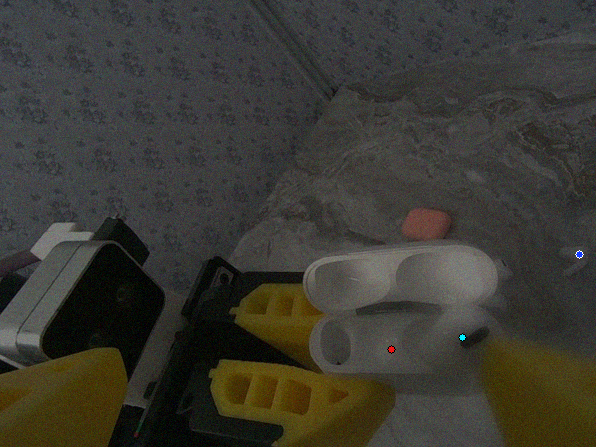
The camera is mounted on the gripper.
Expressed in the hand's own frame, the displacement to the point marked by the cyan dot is 0.04 m to the right, 0.00 m up and 0.00 m forward.
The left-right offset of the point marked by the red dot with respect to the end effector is 0.03 m to the right.
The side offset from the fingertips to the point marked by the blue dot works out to 0.26 m to the right.
